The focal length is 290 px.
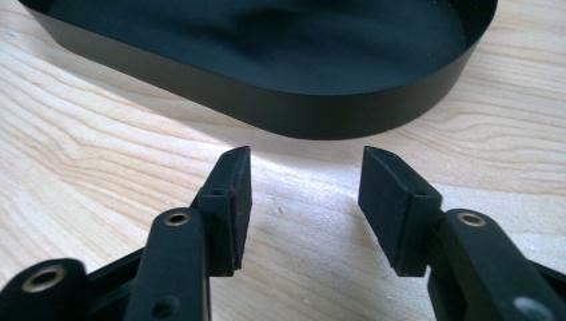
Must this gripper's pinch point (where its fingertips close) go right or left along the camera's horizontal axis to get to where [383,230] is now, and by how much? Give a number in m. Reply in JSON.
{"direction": "right", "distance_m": 0.020}

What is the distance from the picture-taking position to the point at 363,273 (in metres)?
0.10

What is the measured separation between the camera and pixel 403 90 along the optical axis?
10.8cm

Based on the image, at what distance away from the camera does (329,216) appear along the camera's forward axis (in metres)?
0.12

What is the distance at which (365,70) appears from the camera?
5.89 inches

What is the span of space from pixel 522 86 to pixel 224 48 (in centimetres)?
15.5

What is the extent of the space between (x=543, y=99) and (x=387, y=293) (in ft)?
0.39

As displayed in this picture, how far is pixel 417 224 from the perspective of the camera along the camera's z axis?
0.230 ft

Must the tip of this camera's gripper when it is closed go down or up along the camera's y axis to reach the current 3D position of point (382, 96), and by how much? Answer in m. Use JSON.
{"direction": "up", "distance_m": 0.030}

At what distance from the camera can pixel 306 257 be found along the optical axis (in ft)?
0.35

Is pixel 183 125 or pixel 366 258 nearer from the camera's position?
pixel 366 258

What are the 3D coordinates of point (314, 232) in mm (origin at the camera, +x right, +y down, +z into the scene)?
(12, 28, 112)

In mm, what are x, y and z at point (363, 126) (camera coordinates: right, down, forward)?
(34, -14, 123)

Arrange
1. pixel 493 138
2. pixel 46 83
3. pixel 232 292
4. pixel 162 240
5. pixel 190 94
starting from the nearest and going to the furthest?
pixel 162 240 → pixel 232 292 → pixel 493 138 → pixel 190 94 → pixel 46 83

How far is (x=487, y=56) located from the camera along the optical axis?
0.491 feet

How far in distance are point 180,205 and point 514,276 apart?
0.11m

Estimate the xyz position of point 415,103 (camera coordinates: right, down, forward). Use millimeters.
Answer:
(55, -24, 120)

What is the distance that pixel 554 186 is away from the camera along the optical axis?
0.11 meters

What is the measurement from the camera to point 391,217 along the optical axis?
0.08m

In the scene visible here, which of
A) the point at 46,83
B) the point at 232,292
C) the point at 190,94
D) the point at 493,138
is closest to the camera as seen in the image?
the point at 232,292

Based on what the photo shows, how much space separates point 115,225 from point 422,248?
0.382ft

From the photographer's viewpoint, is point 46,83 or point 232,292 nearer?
point 232,292

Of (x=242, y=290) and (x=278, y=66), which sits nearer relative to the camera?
(x=242, y=290)

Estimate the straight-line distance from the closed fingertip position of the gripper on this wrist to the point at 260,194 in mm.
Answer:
22

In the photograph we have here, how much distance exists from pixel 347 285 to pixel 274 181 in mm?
50

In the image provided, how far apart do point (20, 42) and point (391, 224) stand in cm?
26.3

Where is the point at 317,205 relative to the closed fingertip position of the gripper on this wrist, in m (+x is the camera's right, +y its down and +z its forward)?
(0.005, 0.012, 0.005)
